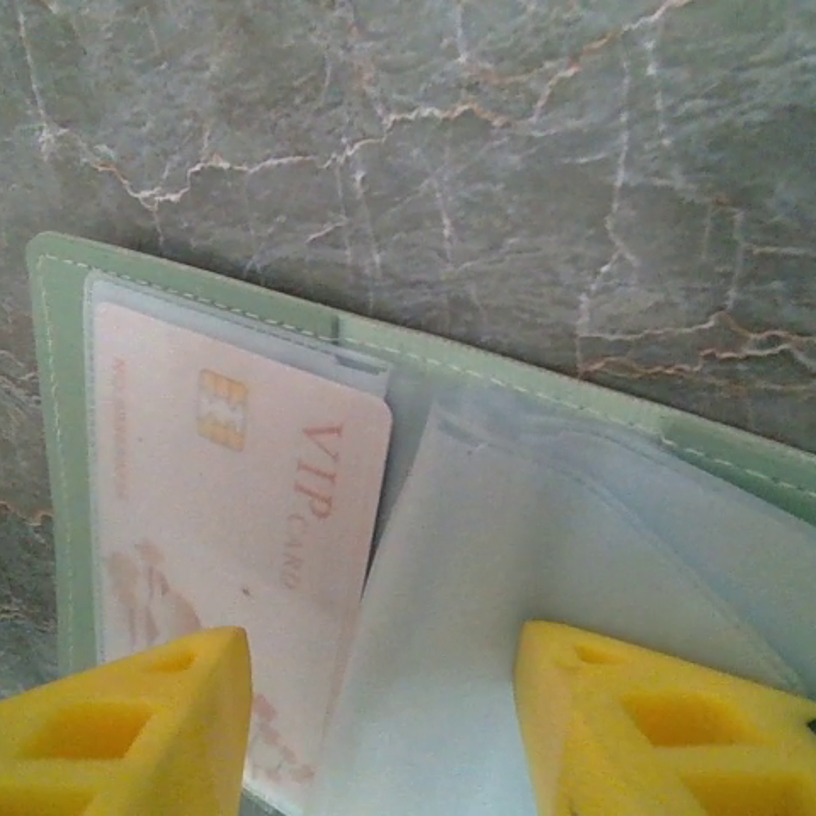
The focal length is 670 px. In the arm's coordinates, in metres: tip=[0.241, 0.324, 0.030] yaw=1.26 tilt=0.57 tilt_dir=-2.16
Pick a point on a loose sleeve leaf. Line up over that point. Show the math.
Loose sleeve leaf: at (509, 578)
Where the gripper would land: (411, 621)
Error right in the picture ≈ 0.014 m
Error up in the picture ≈ 0.011 m
Picture right, in the arm's axes = (cos(yaw), sin(yaw)) = (cos(1.26), sin(1.26)) = (0.306, 0.952)
Picture up, in the arm's axes = (-sin(yaw), cos(yaw)) = (-0.952, 0.306)
Move = error right × picture right + error up × picture up = 0.014 × (0.306, 0.952) + 0.011 × (-0.952, 0.306) = (-0.006, 0.017) m
Target = tip + move = (0.241, 0.324) + (-0.006, 0.017) = (0.235, 0.341) m
Length of the move = √((-0.006)² + 0.017²) = 0.018 m
Lined up before moving (within 0.02 m)? 0.018 < 0.02, so yes
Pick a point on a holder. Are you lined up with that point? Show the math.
Holder: at (58, 425)
Where the gripper would land: (411, 621)
Error right in the picture ≈ -0.083 m
Error up in the picture ≈ 0.015 m
Picture right, in the arm's axes = (cos(yaw), sin(yaw)) = (cos(1.26), sin(1.26)) = (0.306, 0.952)
Picture up, in the arm's axes = (-sin(yaw), cos(yaw)) = (-0.952, 0.306)
Move = error right × picture right + error up × picture up = -0.083 × (0.306, 0.952) + 0.015 × (-0.952, 0.306) = (-0.040, -0.074) m
Target = tip + move = (0.241, 0.324) + (-0.040, -0.074) = (0.201, 0.250) m
Length of the move = √((-0.040)² + (-0.074)²) = 0.084 m
Lined up (within 0.02 m)? 0.084 ≥ 0.02, so no
